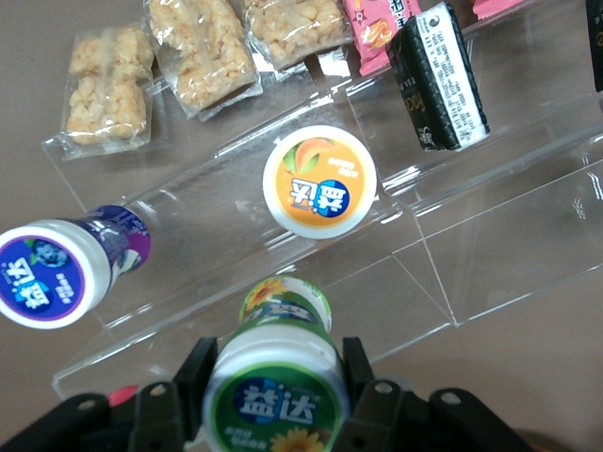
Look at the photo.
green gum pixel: (276, 381)
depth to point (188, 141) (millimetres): 331
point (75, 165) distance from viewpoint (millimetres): 337
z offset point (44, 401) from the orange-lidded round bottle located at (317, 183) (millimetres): 211
